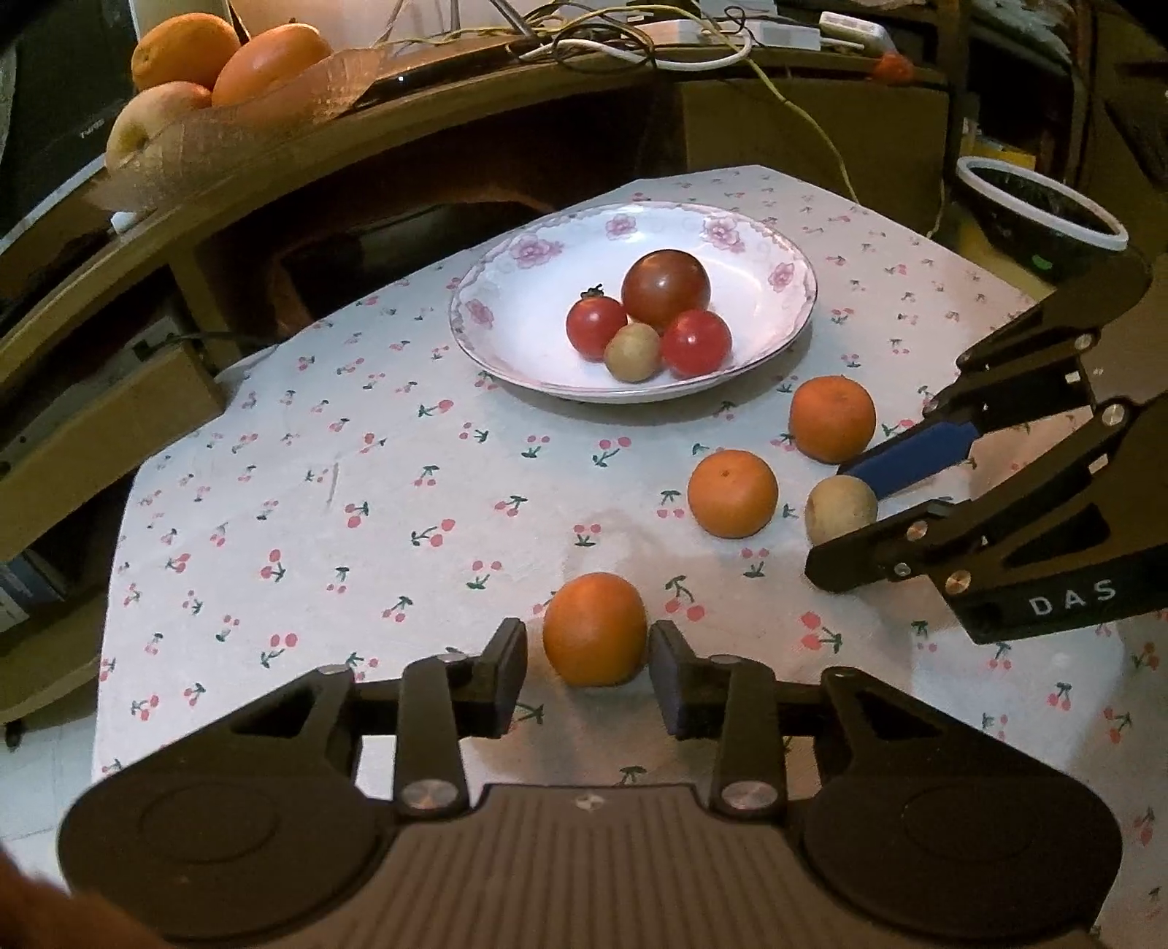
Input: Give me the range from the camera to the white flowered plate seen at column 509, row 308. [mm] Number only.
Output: 278
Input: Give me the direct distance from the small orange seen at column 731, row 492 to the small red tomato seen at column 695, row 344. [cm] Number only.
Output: 6.9
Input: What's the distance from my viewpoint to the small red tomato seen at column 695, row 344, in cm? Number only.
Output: 20.9
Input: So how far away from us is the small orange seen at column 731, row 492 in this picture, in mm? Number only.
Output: 176
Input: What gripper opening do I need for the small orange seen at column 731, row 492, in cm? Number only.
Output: 3.1
